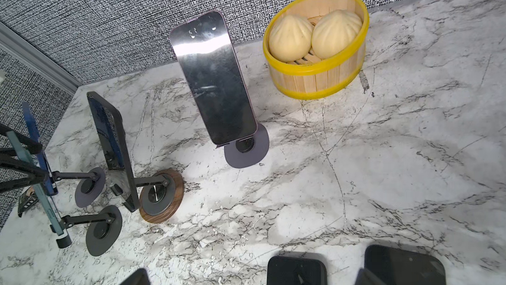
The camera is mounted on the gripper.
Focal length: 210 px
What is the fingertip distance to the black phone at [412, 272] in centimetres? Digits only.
21.5
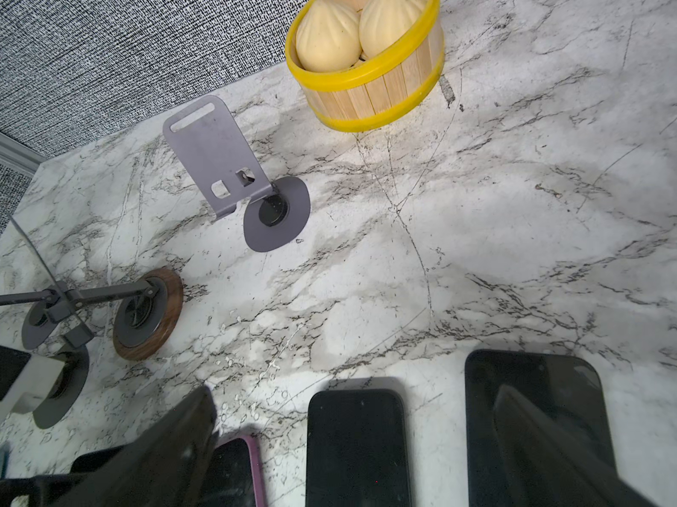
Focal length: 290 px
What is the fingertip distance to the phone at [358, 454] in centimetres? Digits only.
12.6
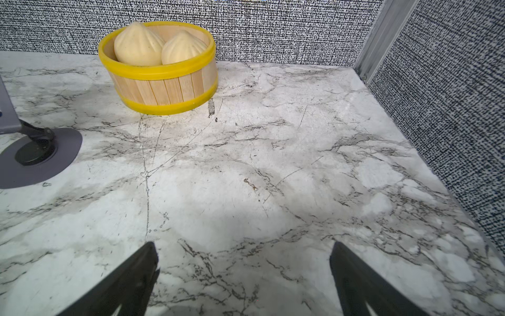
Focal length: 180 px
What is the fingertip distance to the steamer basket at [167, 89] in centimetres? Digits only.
22.2
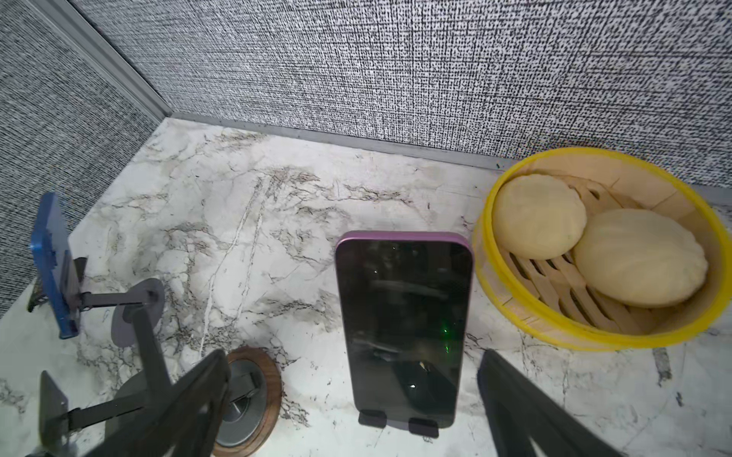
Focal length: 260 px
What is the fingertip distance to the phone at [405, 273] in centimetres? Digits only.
5.1
